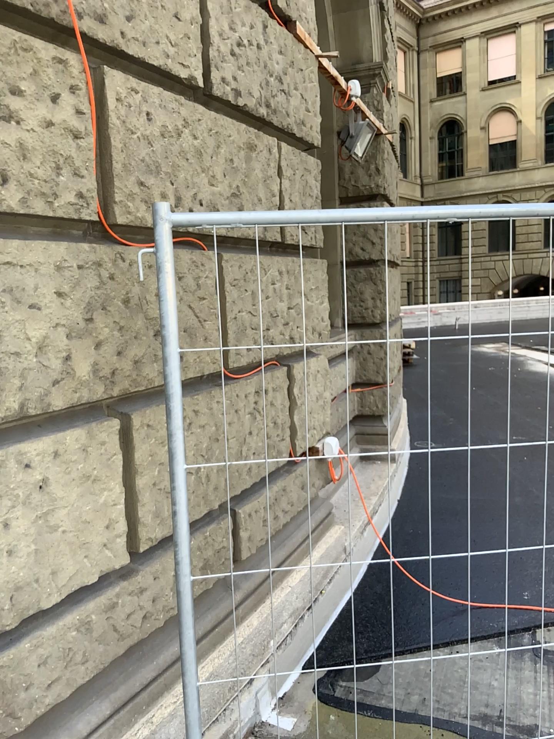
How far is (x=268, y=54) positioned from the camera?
8.81 ft

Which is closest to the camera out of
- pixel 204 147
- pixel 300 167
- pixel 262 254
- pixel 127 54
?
pixel 127 54

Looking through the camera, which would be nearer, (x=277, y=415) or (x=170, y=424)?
(x=170, y=424)

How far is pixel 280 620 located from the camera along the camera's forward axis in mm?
2740

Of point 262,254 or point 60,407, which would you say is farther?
point 262,254

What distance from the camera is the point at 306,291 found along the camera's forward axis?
3082 millimetres

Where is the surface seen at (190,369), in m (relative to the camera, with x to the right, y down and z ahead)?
(-0.31, 0.01, 2.21)

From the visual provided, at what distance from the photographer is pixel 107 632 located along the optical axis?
5.95ft

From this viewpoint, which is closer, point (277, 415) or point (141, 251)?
point (141, 251)

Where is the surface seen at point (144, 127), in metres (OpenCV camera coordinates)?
(-0.42, -0.75, 1.92)

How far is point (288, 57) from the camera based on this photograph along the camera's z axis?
2.89 metres

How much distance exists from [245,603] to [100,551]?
96 cm

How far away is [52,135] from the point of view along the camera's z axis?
1609 mm

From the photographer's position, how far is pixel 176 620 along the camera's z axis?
2166mm

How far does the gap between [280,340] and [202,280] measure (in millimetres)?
668

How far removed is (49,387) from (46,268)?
31 cm

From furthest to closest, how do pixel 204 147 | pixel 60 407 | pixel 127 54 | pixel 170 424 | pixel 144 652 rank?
1. pixel 204 147
2. pixel 144 652
3. pixel 127 54
4. pixel 60 407
5. pixel 170 424

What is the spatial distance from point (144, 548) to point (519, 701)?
1708mm

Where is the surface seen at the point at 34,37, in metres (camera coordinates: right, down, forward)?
(-0.62, -0.84, 1.57)

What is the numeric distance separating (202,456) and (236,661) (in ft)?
2.61

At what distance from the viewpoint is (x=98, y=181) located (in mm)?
1780

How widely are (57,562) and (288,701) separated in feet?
4.74

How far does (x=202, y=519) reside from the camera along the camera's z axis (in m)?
2.26
